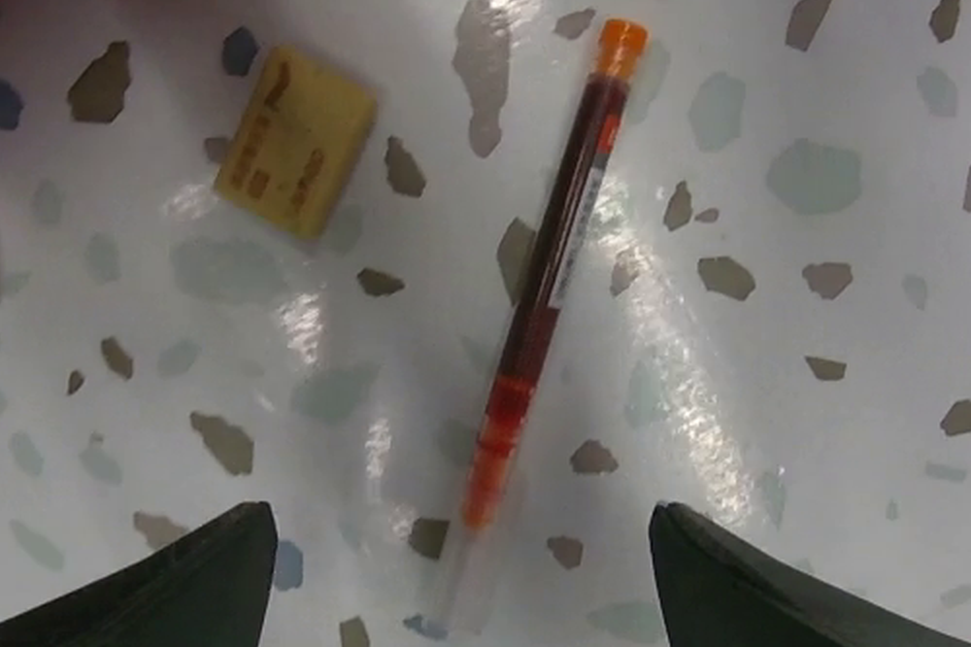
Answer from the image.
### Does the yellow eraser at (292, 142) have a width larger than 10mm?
yes

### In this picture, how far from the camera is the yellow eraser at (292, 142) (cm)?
approx. 15.3cm

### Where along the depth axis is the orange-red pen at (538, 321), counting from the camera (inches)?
approx. 6.6in

